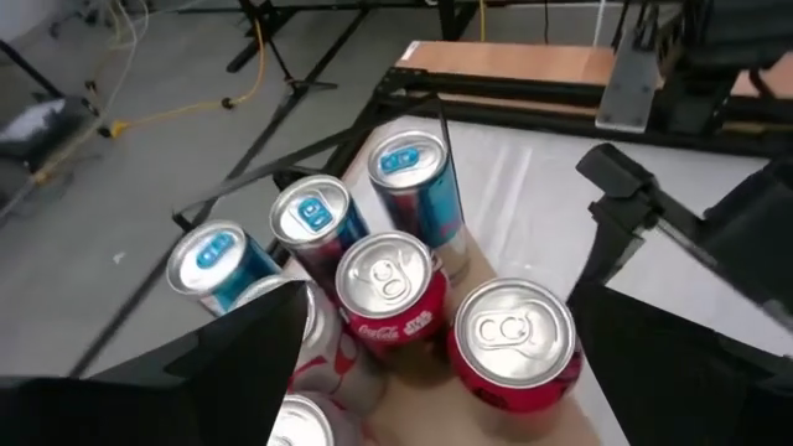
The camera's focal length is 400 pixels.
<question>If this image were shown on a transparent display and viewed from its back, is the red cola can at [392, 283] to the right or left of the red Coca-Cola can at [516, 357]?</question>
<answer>Right.</answer>
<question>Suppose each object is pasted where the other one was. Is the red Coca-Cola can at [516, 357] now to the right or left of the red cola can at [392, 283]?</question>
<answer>Left.</answer>
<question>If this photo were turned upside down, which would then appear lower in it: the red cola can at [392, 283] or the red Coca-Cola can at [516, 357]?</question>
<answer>The red cola can.</answer>
